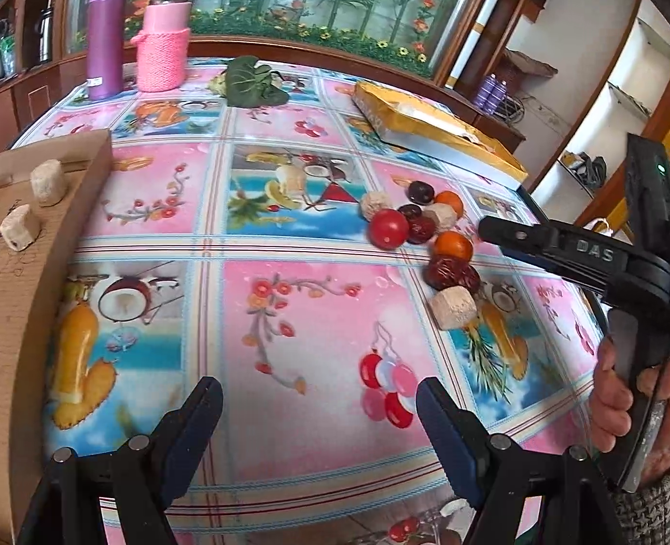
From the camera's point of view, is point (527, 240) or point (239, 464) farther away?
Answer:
point (527, 240)
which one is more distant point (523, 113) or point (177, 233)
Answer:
point (523, 113)
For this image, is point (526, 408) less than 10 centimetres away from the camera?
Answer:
no
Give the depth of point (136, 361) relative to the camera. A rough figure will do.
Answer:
12 centimetres
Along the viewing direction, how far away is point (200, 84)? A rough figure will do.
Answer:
37 centimetres
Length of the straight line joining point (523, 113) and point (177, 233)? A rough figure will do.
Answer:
193 centimetres
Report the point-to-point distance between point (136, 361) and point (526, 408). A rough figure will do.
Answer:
25 centimetres
